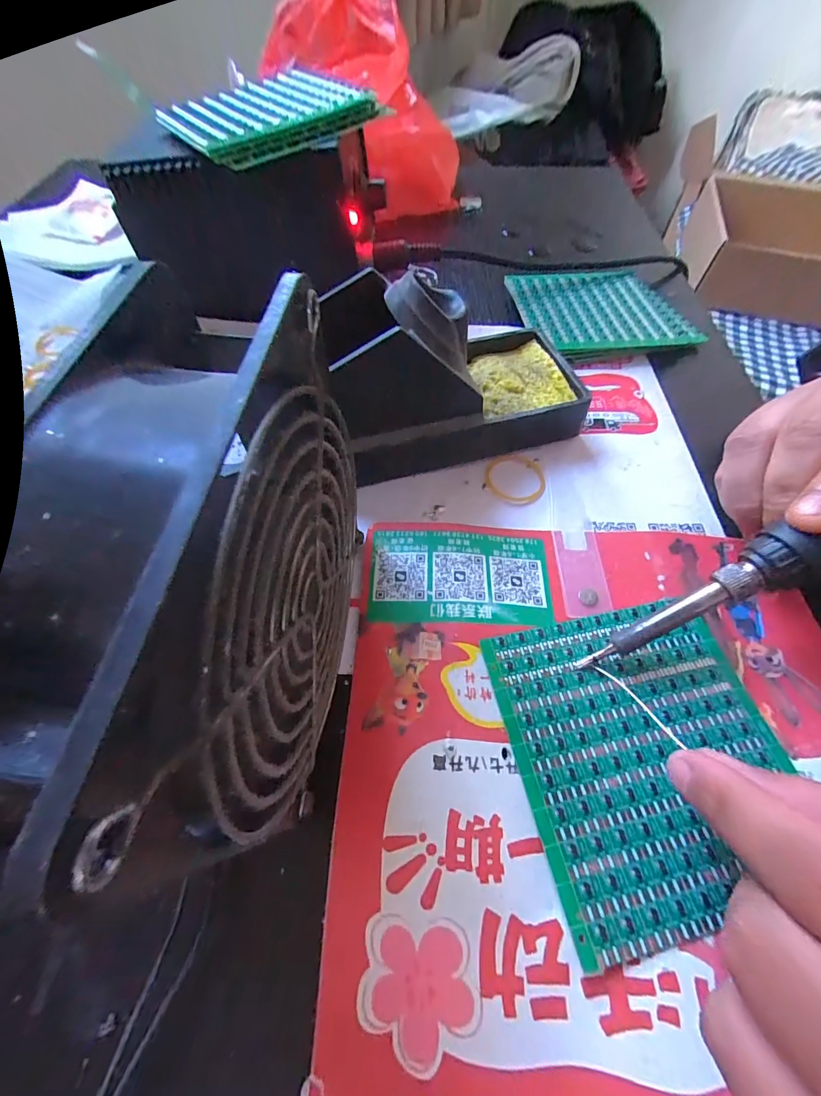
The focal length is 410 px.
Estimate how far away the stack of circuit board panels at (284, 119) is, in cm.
22.8
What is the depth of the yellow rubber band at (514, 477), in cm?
21.7
